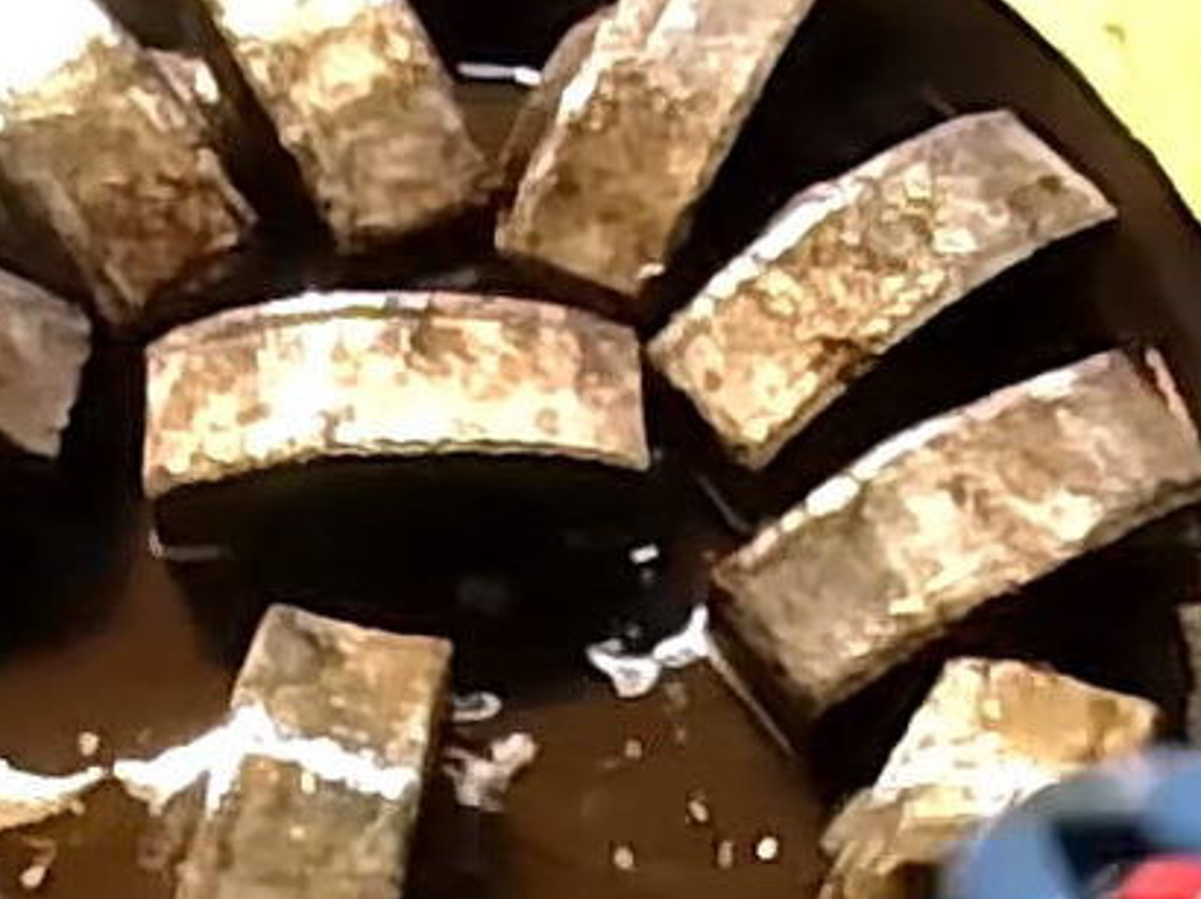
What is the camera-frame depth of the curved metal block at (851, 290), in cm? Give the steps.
Edge pixels: (686, 400), (1047, 144)
True span parallel to the image plane ≈ 14.9 cm
Span in pixels = √((1047 - 686)² + (400 - 144)²) = 443 px
Focal length ≈ 2010 px
Distance from the camera = focal length × true span / span in pixels = 2010 × 14.9 / 443 = 67.6 cm
